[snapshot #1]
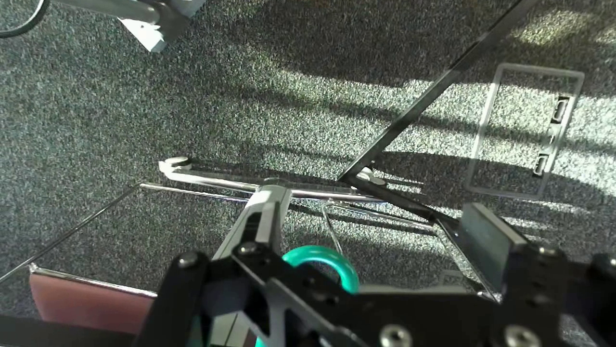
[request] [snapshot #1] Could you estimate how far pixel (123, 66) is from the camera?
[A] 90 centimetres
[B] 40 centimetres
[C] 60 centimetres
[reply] [A] 90 centimetres
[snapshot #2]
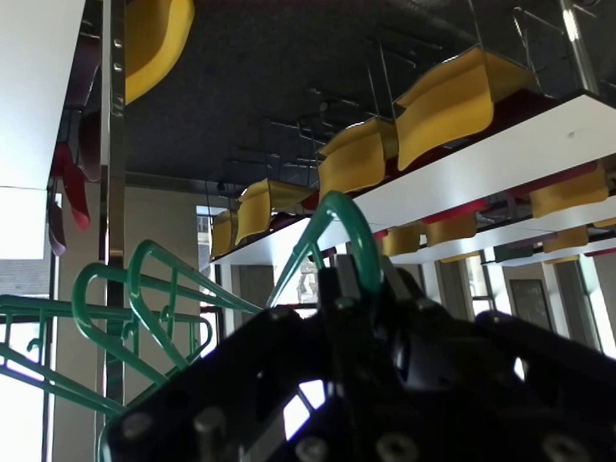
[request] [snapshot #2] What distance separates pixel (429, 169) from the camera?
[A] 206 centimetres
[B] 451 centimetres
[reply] [A] 206 centimetres
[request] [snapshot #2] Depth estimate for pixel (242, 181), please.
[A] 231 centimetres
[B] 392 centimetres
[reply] [B] 392 centimetres
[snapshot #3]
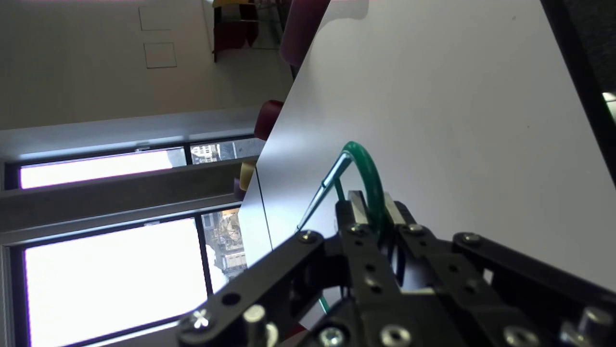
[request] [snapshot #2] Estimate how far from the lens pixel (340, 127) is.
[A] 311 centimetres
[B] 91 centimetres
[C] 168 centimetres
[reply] [A] 311 centimetres
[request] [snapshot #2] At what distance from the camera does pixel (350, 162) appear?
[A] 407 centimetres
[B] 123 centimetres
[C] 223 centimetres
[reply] [C] 223 centimetres
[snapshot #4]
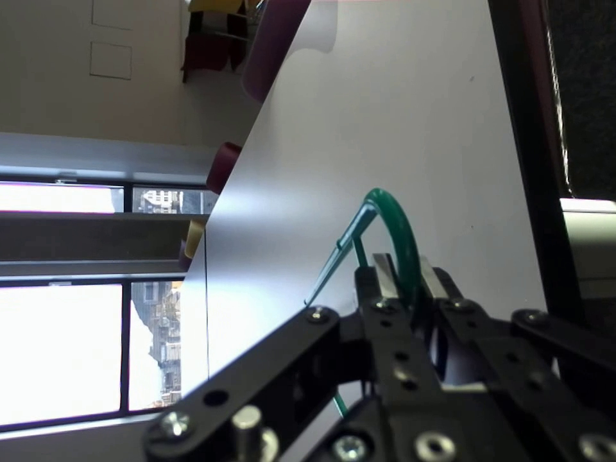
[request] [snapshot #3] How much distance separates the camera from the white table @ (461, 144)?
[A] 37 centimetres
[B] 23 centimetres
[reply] [A] 37 centimetres
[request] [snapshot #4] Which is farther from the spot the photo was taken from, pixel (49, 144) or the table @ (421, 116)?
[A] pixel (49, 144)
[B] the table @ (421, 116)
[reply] [A] pixel (49, 144)
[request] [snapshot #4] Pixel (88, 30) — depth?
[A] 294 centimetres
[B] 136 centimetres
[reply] [A] 294 centimetres
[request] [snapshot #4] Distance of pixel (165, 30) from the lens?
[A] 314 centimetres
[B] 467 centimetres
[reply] [A] 314 centimetres
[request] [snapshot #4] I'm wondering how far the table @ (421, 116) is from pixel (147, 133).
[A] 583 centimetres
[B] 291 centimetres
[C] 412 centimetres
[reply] [B] 291 centimetres
